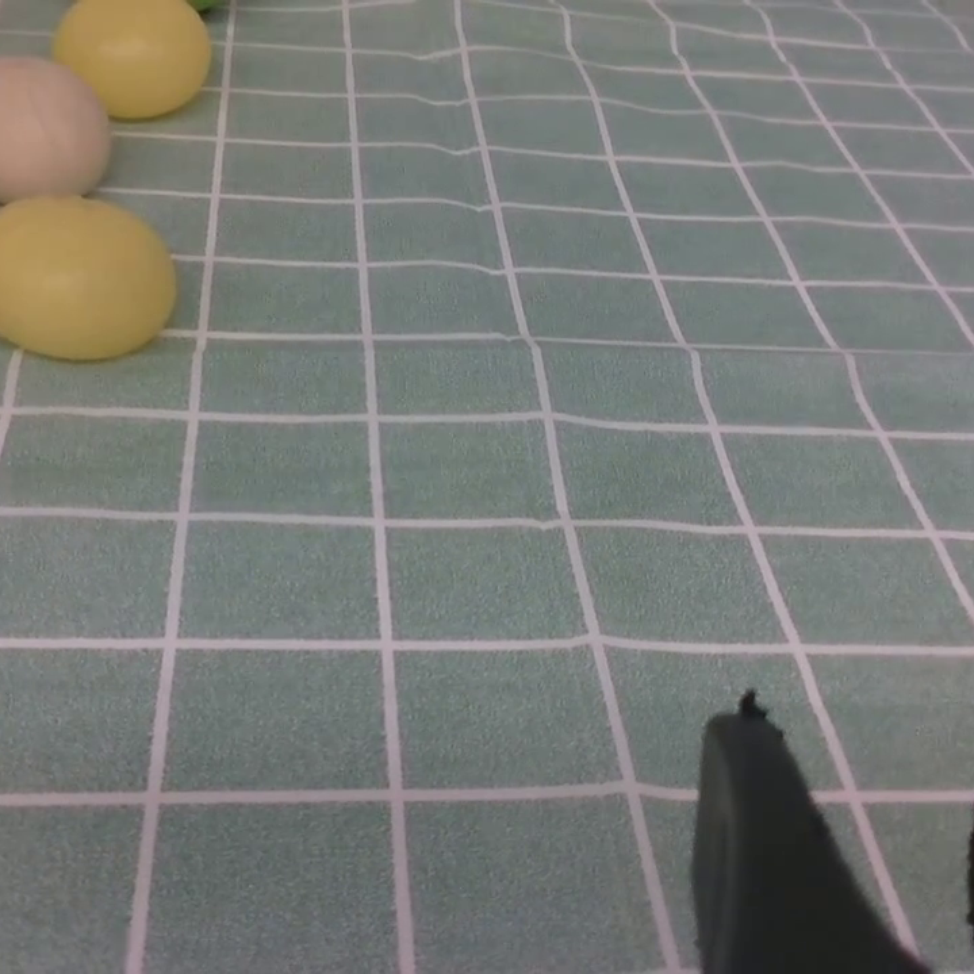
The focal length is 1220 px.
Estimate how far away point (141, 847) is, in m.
0.235
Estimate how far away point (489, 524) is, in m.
0.307
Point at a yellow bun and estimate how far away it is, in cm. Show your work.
Location: (69, 265)
Opposite edges: (70, 196), (70, 360)
Span in pixels = 360 - 196 = 164 px
Physical span ≈ 4.5 cm
Distance = focal length * physical span / span in pixels = 1220 * 4.5 / 164 = 33.5 cm
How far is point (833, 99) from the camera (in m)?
0.498
